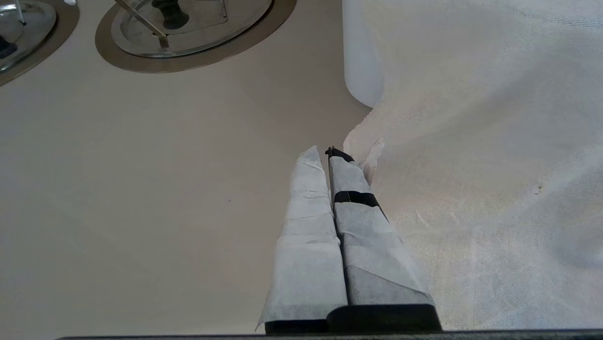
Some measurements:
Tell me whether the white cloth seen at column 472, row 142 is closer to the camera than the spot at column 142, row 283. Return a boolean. True
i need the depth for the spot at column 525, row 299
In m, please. 0.142 m.
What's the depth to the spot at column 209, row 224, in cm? 18.7 cm.
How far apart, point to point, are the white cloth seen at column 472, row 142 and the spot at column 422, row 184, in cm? 3.0 cm.
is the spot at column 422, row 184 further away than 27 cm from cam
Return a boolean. False
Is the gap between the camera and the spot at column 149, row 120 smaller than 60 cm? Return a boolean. True
